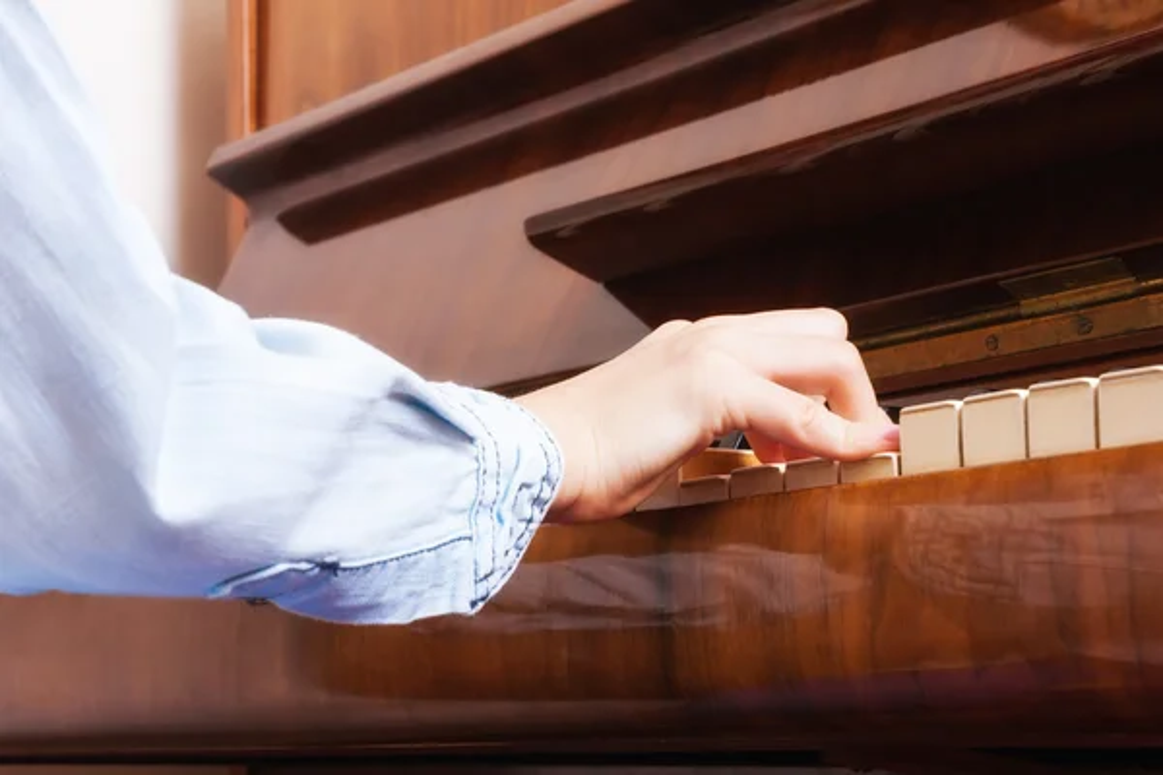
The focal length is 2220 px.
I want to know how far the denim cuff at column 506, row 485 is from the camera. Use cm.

81.6 cm.

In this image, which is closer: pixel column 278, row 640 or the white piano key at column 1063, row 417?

The white piano key at column 1063, row 417.

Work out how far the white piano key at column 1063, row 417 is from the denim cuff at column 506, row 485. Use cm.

20.2 cm.

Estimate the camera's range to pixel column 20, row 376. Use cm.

73.9 cm.

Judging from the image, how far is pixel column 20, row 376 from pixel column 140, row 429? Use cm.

4.4 cm.

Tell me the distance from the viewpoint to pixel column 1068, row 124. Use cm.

98.8 cm.

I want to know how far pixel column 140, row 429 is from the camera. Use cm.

73.9 cm.

